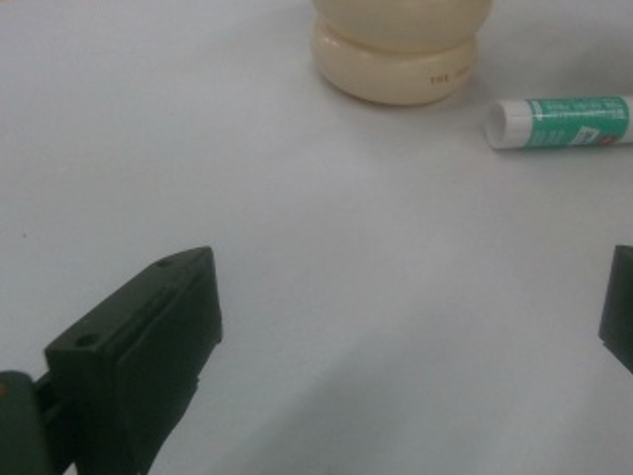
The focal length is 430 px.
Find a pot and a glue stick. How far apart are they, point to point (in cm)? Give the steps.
Pot: pixel (402, 44), depth ≈ 22.0 cm
Glue stick: pixel (576, 121), depth ≈ 22.1 cm
Gap in the image plane ≈ 9.8 cm
Depth gap = 22.1 − 22.0 = 0.1 cm
Distance = √(gap in the image plane² + depth gap²) = √(9.8² + 0.1²) = 9.8 cm
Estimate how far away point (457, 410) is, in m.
0.140
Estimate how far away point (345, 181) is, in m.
0.207
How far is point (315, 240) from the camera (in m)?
0.182
